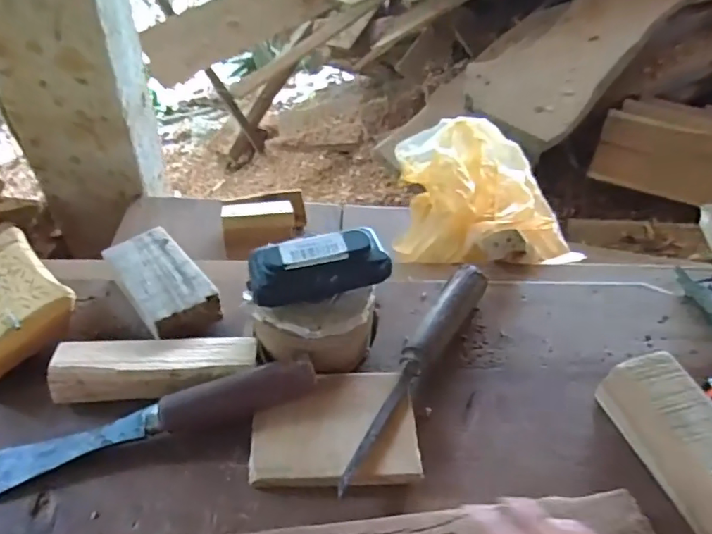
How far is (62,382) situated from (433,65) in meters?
2.025

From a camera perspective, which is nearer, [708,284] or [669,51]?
[708,284]

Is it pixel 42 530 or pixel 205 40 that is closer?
pixel 42 530

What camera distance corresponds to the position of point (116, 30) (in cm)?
61.5

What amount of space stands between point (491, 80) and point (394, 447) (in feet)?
4.791

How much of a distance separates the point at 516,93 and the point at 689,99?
78.0 centimetres

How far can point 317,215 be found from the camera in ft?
2.414

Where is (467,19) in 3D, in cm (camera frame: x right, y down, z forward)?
(42.9, -95.7, 211.8)

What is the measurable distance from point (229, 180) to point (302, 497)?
205.7 cm

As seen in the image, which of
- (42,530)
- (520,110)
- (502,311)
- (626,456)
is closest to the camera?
(42,530)

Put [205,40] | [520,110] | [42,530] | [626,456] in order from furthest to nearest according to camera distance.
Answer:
1. [205,40]
2. [520,110]
3. [626,456]
4. [42,530]

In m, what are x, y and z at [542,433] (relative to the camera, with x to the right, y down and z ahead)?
(0.145, 0.130, 0.433)

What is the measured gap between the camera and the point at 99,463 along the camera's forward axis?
0.392 metres

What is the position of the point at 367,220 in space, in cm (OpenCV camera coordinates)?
(1.5, -6.5, 74.9)

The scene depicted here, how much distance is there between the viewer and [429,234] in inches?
24.51

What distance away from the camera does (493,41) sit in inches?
81.11

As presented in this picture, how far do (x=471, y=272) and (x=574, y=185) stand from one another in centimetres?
157.0

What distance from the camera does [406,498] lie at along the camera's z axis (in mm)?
388

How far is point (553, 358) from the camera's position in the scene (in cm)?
47.8

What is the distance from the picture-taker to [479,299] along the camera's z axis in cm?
50.0

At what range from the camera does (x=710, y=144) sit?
149.1 cm

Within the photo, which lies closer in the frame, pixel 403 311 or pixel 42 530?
pixel 42 530

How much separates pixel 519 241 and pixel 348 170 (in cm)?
152.6
